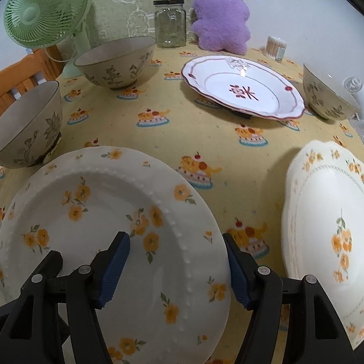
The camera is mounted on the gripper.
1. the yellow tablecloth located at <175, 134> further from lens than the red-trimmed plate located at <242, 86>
nope
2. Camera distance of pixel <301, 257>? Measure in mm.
107 mm
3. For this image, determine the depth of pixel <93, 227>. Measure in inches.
4.9 in
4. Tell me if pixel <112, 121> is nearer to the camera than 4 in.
nope
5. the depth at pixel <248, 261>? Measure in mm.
82 mm
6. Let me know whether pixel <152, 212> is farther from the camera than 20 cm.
nope
